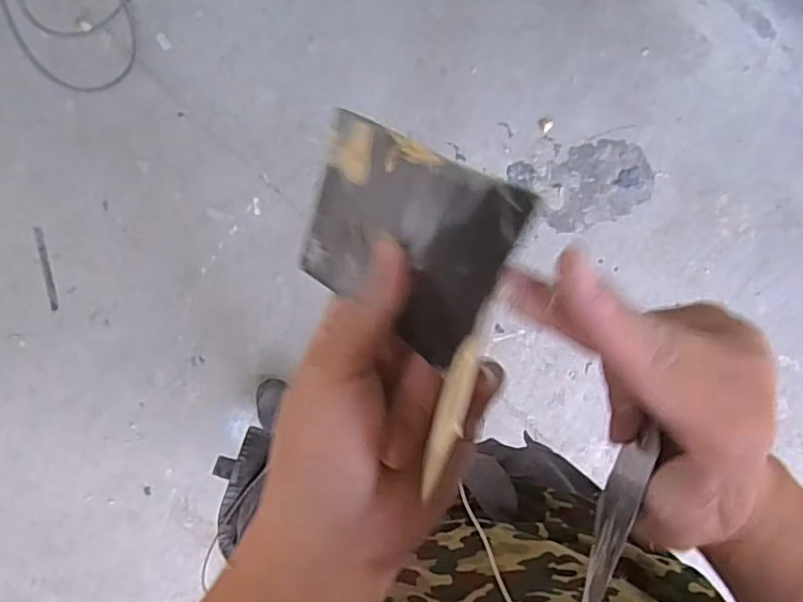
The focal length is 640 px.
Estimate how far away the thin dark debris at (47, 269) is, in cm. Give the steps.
Opposite edges: (36, 226), (56, 311)
Real size ≈ 18.5 cm
Size in pixels = sqrt((56 - 36)^2 + (311 - 226)^2) = 87 px
Depth = focal length * real size / size in pixels = 640 * 18.5 / 87 = 136.1 cm
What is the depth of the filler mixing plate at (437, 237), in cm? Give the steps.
Opposite edges: (333, 121), (535, 211)
Real size ≈ 8.7 cm
Size in pixels = sqrt((535 - 333)^2 + (211 - 121)^2) = 221 px
Depth = focal length * real size / size in pixels = 640 * 8.7 / 221 = 25.2 cm
